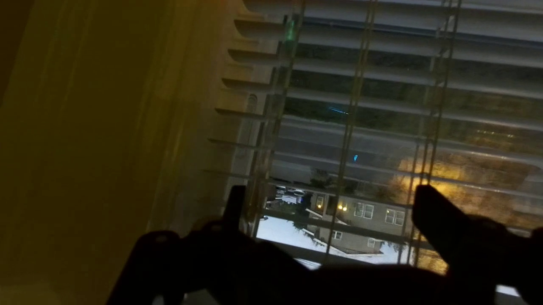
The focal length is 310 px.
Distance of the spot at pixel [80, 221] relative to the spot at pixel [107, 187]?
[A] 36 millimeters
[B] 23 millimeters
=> [B]
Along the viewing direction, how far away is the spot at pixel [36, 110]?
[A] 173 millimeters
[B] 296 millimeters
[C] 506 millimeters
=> [A]
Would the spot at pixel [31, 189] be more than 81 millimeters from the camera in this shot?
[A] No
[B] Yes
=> [B]
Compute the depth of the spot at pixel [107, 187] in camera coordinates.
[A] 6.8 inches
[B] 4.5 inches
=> [A]
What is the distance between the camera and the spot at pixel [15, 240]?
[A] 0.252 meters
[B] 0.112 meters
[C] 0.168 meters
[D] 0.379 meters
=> [C]
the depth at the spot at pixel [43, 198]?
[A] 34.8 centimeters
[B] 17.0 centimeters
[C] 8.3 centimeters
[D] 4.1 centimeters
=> [B]
